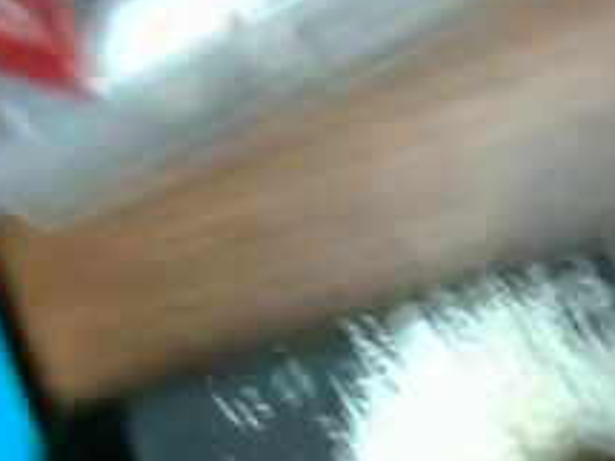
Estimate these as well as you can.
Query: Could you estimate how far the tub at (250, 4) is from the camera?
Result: about 25.2 centimetres
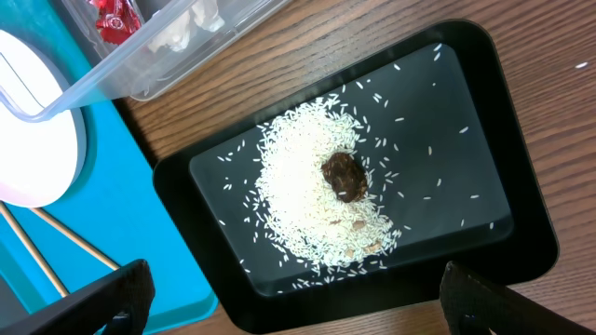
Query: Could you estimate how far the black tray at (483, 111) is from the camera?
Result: about 21.5 centimetres
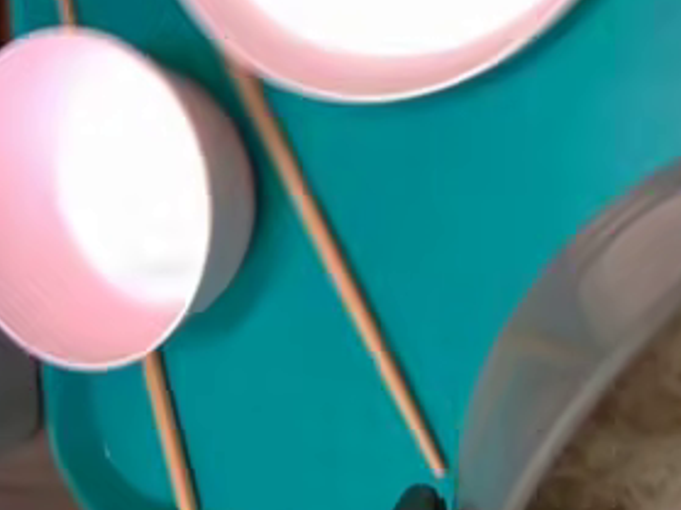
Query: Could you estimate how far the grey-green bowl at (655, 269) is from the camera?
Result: about 7.5 centimetres
